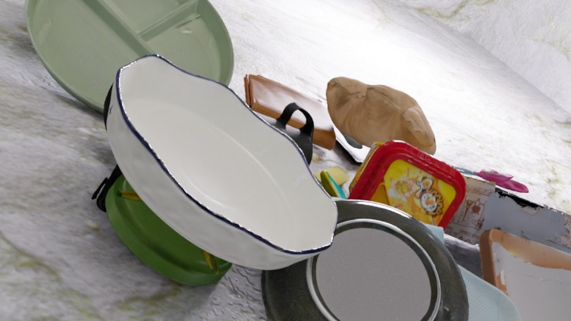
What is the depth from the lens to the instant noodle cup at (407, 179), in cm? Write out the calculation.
Opposite edges: (360, 166), (463, 198)
Actual size parallel to the image plane ≈ 12.6 cm
Size in the image = √((463 - 360)² + (198 - 166)²) = 108 px
Focal length ≈ 700 px
Depth = focal length × actual size / size in the image = 700 × 12.6 / 108 = 81.7 cm
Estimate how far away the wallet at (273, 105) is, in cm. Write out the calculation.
Opposite edges: (244, 82), (335, 133)
Actual size parallel to the image plane ≈ 14.5 cm
Size in the image = √((335 - 244)² + (133 - 82)²) = 104 px
Depth = focal length × actual size / size in the image = 700 × 14.5 / 104 = 97.6 cm
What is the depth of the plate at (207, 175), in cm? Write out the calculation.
Opposite edges: (116, 75), (325, 250)
Actual size parallel to the image plane ≈ 20.9 cm
Size in the image = √((325 - 116)² + (250 - 75)²) = 273 px
Depth = focal length × actual size / size in the image = 700 × 20.9 / 273 = 53.6 cm
